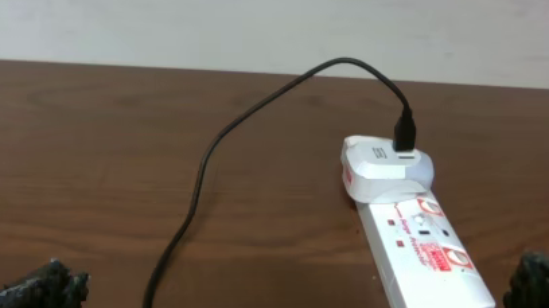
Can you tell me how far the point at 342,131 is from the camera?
49.9 cm

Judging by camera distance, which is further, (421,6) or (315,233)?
(421,6)

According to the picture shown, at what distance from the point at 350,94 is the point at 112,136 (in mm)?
306

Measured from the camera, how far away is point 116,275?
1.011 ft

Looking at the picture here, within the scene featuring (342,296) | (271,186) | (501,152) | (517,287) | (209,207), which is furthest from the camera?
(501,152)

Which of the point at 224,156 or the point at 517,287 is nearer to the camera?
the point at 517,287

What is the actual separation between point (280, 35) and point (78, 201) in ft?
1.123

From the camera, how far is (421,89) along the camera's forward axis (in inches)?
24.08

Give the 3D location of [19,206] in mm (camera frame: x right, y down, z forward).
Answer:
(-208, 43, 359)

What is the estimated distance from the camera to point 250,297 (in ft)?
0.980

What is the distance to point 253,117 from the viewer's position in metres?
0.513

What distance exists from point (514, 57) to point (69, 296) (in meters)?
0.670

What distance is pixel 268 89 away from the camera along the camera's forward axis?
1.897 feet

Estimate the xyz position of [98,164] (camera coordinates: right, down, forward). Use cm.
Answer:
(-16.5, 1.0, 41.5)

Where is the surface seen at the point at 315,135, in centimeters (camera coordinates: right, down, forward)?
(4.6, -2.1, 48.8)

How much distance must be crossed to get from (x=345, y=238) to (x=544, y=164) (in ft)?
0.882

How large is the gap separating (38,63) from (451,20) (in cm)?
56.7

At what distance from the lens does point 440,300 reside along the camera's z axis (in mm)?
278

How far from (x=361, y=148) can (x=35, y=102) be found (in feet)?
1.256

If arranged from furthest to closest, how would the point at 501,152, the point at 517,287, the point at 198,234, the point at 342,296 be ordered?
the point at 501,152
the point at 198,234
the point at 342,296
the point at 517,287

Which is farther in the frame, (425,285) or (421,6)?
(421,6)

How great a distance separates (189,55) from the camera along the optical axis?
1.961 feet

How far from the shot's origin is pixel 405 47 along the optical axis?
601 millimetres
